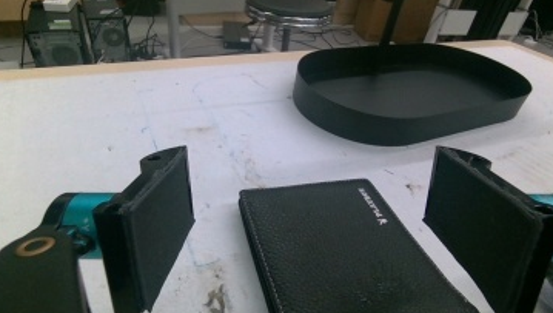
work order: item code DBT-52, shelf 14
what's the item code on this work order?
DBT-52
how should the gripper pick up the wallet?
close the jaws gently on its opposite sides and lift it straight up so the cover doesn't get scuffed.
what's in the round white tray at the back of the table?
the tray is actually black and oval, and it looks empty.
Could you estimate how far the wallet at pixel (350, 259) is from the camera in cm? A rough figure will do.
That's 18 cm.
What's the distance from my viewpoint to pixel (412, 276) in cm? A rough figure will do.
17 cm from the camera.
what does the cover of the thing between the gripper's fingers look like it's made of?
black leather or faux leather
Guess how far the tray at pixel (408, 94) is from the lens. Report lengths in cm. A rough figure will do.
The depth is 39 cm.
